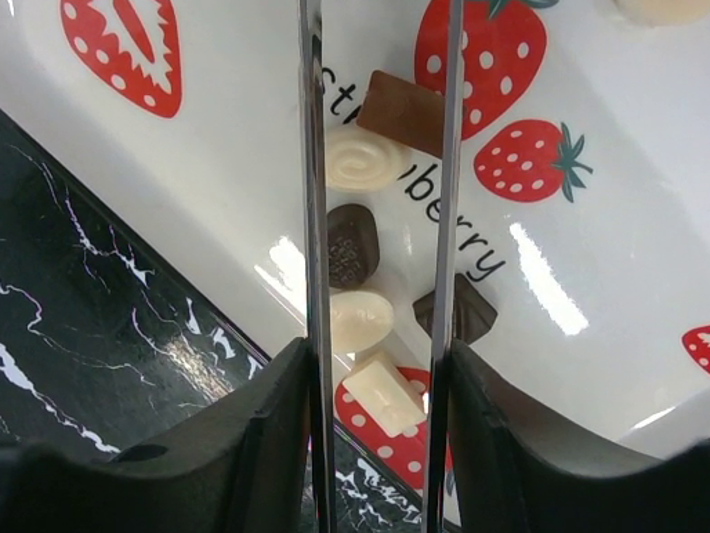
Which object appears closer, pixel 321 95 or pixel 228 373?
pixel 321 95

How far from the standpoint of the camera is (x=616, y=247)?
8.37 inches

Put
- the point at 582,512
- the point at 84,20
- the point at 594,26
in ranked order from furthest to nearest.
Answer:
the point at 84,20, the point at 594,26, the point at 582,512

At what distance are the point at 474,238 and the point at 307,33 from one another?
0.102m

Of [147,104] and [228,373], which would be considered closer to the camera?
[147,104]

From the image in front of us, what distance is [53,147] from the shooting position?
8.85 inches

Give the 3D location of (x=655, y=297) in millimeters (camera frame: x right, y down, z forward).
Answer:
(125, 13, 217)

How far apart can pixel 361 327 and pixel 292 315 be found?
3.4 centimetres

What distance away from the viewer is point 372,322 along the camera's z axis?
225 mm

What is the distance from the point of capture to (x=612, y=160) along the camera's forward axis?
202 millimetres

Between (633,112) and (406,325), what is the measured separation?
12.3cm

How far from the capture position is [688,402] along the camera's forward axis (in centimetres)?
23.0

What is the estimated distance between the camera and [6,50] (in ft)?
0.714

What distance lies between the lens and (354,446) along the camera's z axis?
254 mm

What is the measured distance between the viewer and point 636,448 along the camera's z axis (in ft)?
0.787

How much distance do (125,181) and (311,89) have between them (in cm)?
8.8

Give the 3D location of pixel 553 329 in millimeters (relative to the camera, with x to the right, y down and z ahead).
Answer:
(86, 27, 230)

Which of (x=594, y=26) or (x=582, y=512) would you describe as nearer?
(x=582, y=512)

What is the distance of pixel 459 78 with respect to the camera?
197mm

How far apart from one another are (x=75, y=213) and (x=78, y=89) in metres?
0.057

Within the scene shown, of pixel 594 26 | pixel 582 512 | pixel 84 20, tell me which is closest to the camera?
pixel 582 512

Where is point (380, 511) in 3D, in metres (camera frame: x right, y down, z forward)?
(0.014, 0.133, 0.288)

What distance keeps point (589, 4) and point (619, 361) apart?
0.144 metres
